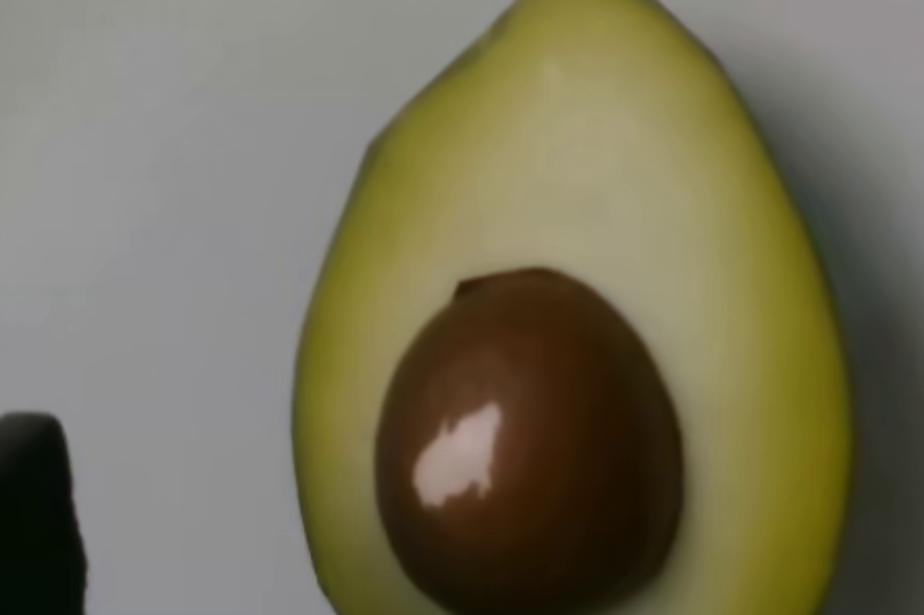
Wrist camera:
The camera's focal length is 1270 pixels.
### Looking at the image, how far left or right of the fingertips is the avocado seen at (570,411)? Tell me briefly.
It comes to 0.3 cm right.

### By how much should the gripper move forward to bring its tips level with the avocado seen at (570,411)? Tell me briefly.
Still 1.5 cm.

